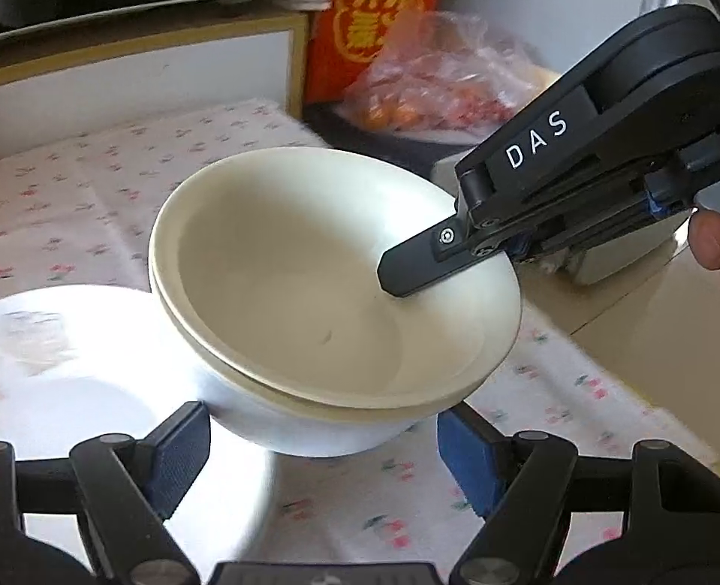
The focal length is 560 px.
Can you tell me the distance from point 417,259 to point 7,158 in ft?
1.393

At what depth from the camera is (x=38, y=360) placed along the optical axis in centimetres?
23.0

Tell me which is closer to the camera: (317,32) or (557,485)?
(557,485)

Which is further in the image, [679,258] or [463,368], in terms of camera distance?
[679,258]

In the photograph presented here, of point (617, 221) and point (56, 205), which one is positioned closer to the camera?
point (617, 221)

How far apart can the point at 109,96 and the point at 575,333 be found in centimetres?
71.1

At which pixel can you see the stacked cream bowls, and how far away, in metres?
(329, 297), 0.193 metres

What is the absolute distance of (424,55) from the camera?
644 mm

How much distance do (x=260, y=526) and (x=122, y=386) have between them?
0.100 metres

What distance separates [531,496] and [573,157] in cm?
7.7

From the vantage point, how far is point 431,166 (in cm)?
65.9

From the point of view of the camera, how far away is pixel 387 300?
19.7 centimetres

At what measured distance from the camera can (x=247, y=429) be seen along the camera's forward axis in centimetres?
13.7

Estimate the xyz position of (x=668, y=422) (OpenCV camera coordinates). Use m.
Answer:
(0.177, 0.074, 0.280)

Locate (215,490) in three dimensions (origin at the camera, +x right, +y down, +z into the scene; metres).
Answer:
(-0.052, 0.072, 0.190)

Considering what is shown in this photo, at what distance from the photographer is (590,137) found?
0.114 metres

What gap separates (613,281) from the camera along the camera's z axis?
0.935m

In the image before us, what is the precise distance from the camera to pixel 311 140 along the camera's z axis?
481 millimetres
